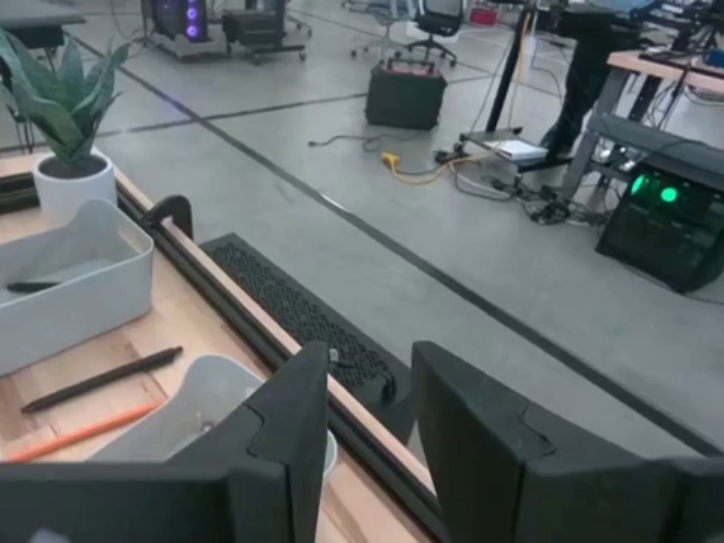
Work out how far the spot at pixel 177,153 is from the camera's viewpoint. Measure in m. Answer: 2.85
Work out how far the spot at pixel 184,133 is from the camera's viewpoint. Measure in m. Answer: 3.09
Work out how far the spot at pixel 243,180 is from the camera's viewpoint. Measure in m. Answer: 2.67
Work out how far the spot at pixel 365,220 is from the camera's viewpoint. Measure in m. Answer: 2.50
